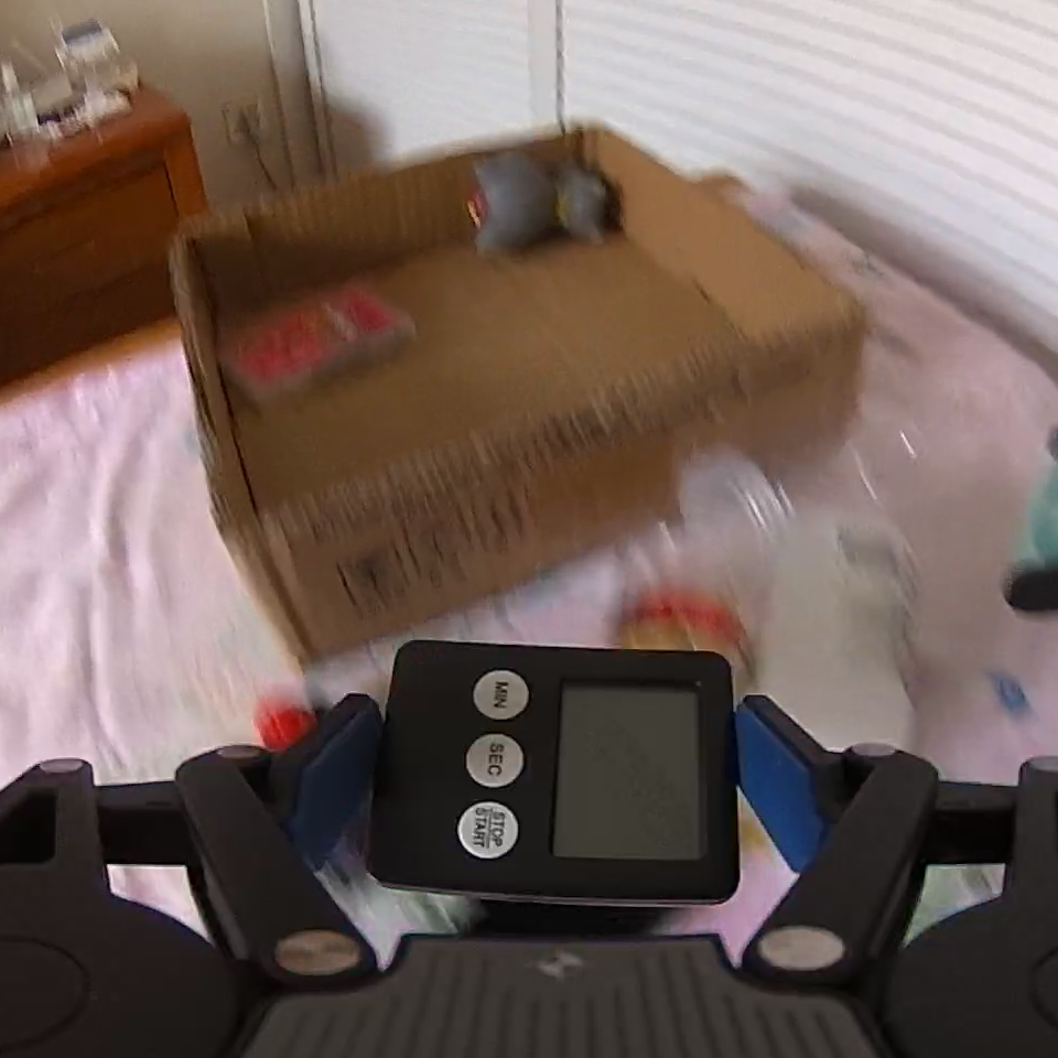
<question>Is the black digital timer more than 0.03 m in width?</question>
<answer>Yes</answer>
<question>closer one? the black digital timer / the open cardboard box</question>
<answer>The black digital timer</answer>
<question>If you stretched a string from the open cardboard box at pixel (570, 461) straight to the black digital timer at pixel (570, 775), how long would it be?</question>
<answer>0.148 m</answer>
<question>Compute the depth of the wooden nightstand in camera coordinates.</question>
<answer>0.919 m</answer>
